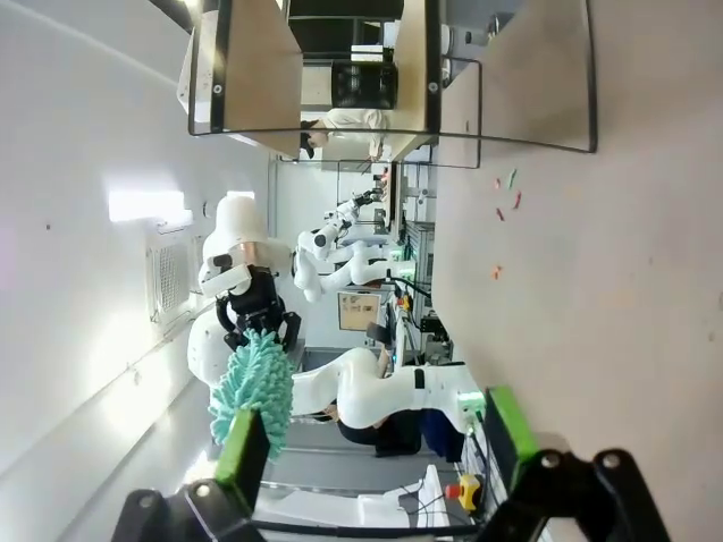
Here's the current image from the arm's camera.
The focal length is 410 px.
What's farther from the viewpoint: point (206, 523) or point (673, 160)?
Point (673, 160), I'd say.
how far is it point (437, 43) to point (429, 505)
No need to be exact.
It's about 117 cm.
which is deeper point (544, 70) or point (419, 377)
Point (419, 377), it's more distant.
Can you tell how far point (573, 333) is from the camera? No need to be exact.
41 cm or so.
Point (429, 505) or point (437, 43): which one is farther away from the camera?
The farther one is point (429, 505).
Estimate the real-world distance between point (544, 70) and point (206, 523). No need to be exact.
I'd say 56 cm.
